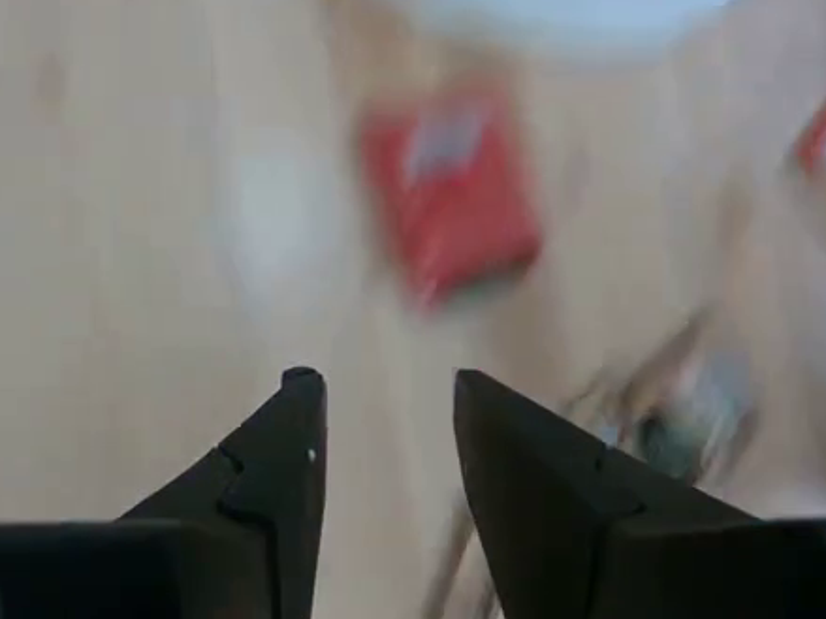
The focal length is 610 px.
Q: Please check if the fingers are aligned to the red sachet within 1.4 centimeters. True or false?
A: false
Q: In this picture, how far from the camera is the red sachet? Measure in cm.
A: about 22.7 centimeters
